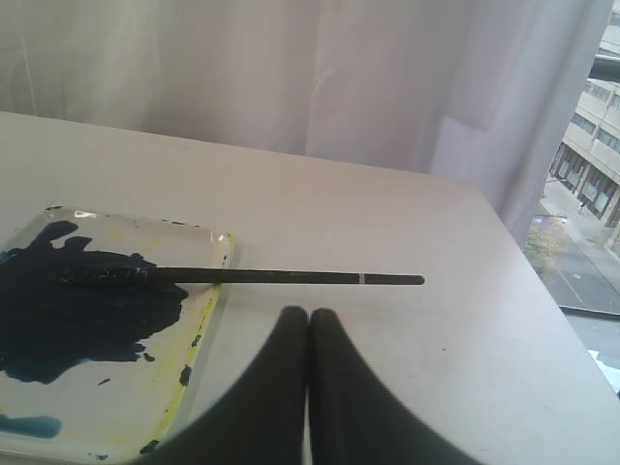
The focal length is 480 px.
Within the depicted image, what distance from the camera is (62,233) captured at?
487 millimetres

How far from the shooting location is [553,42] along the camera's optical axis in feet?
2.341

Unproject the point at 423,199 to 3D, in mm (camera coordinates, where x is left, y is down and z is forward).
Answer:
(-164, -14, 679)

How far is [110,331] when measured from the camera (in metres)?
0.380

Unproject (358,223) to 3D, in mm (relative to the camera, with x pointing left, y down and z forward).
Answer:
(-64, 18, 600)

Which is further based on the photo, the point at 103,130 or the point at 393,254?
the point at 103,130

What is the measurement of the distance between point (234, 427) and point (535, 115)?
32.10 inches

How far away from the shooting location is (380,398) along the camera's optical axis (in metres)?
0.073

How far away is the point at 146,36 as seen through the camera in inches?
28.74

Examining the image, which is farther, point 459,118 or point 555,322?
point 459,118

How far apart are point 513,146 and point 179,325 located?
0.620 m

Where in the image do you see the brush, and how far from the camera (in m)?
(291, 277), 0.433 m

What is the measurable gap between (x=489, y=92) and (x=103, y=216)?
587 millimetres

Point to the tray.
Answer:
(200, 334)

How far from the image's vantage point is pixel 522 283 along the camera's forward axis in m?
0.513

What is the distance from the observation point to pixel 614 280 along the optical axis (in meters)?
1.913

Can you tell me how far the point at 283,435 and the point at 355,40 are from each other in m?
0.721

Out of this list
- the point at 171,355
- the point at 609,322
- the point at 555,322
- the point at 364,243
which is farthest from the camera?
the point at 609,322

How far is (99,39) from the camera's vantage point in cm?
73.4
